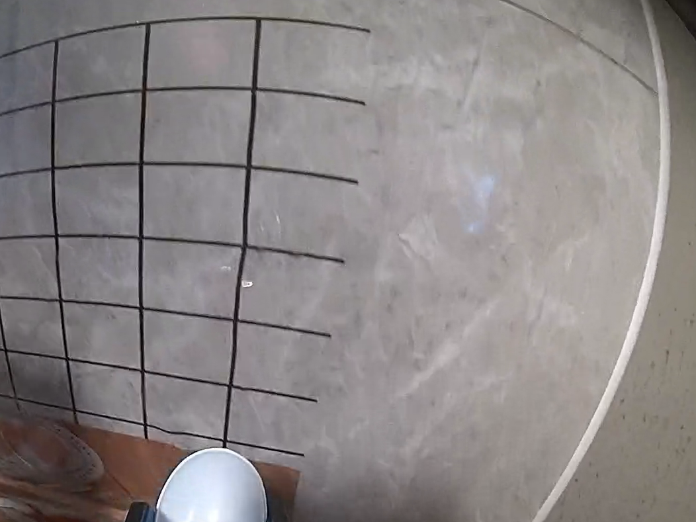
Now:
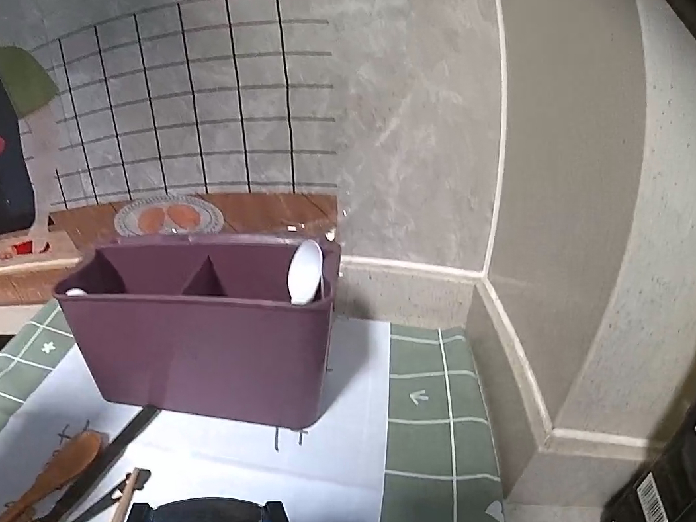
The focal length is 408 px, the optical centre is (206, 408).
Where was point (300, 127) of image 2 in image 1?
[255, 340]
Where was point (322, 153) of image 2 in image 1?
[289, 397]
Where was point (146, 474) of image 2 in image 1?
out of view
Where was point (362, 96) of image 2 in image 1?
[399, 292]
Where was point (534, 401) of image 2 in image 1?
out of view
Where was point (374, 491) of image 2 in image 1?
out of view
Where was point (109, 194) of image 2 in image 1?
out of view
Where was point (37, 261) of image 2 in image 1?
out of view
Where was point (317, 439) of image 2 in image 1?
out of view
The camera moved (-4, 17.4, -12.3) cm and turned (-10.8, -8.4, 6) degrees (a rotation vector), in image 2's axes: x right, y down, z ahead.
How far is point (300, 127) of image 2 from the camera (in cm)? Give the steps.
In image 1: (255, 340)
Lens distortion: too large to triangulate
Estimated depth ~ 27.4 cm
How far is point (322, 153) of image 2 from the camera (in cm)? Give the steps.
In image 1: (289, 397)
Lens distortion: too large to triangulate
Estimated depth ~ 28.5 cm
